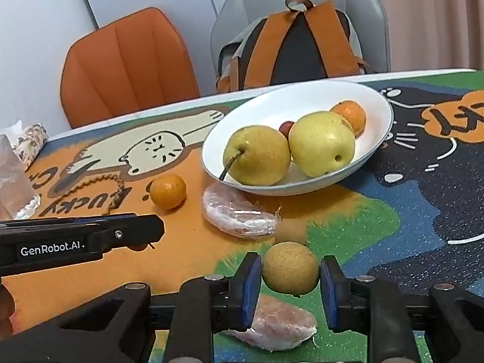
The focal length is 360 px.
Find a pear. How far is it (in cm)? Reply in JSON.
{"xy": [256, 155], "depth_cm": 31.0}
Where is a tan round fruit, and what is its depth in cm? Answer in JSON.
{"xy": [291, 271], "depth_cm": 13.3}
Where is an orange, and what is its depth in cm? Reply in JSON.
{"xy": [169, 190], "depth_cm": 37.3}
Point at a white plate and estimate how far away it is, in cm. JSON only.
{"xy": [291, 102], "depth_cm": 46.0}
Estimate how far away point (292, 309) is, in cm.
23.7
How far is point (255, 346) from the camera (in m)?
0.235
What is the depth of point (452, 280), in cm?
23.7
